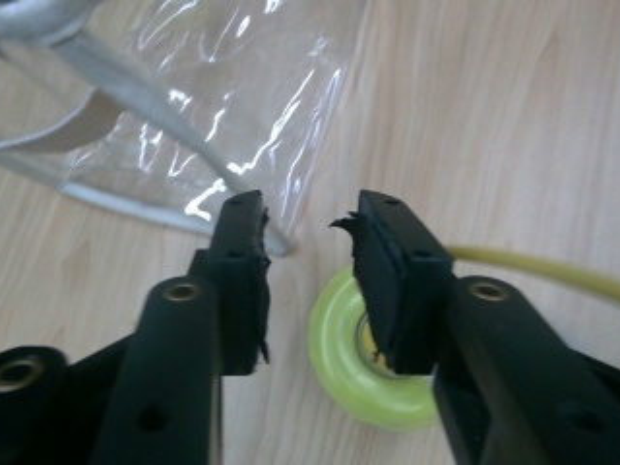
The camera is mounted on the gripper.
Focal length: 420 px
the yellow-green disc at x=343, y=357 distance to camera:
22.0 centimetres
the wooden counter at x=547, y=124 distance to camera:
27.6 centimetres
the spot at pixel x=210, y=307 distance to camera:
7.3 centimetres
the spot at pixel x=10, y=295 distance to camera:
32.2 centimetres
